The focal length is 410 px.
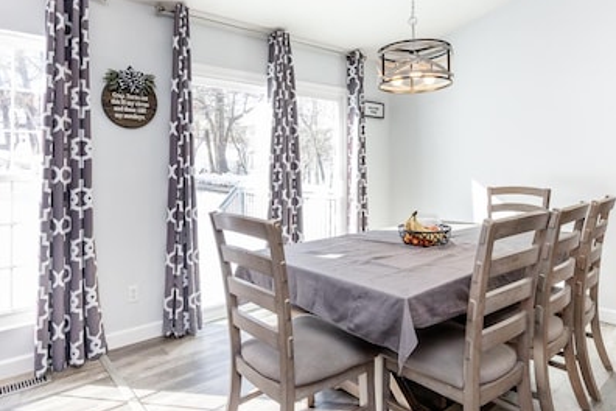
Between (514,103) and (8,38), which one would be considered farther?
(514,103)

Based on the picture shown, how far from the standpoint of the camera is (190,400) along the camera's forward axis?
7.47 ft

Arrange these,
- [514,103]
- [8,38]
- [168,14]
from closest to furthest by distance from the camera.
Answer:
[8,38]
[168,14]
[514,103]

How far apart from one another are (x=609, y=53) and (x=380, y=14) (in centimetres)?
186

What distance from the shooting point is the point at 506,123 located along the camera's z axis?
3883 millimetres

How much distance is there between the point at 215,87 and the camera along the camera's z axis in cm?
344

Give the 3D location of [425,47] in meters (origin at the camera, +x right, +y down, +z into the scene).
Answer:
(0.63, -0.85, 2.18)

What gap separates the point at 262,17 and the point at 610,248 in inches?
134

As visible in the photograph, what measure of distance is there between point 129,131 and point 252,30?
1.42 meters

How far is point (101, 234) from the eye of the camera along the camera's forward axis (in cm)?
282

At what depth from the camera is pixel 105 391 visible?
237 centimetres

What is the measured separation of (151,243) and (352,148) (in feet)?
7.38

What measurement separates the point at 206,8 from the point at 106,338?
8.40ft

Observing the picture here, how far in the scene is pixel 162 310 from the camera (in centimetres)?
313

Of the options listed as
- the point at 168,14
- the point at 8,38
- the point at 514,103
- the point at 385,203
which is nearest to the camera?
the point at 8,38

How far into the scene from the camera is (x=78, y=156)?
260cm

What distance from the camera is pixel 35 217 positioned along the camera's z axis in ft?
8.70

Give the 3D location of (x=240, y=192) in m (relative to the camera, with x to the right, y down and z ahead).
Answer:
(-0.64, -0.13, 3.80)

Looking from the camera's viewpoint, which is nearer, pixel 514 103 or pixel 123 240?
pixel 123 240

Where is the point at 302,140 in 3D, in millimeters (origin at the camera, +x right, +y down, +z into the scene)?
(-63, -662, 4116)

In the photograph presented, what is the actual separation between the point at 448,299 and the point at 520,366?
43 cm

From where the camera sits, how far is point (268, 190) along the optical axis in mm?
3610

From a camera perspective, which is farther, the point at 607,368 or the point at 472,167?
the point at 472,167
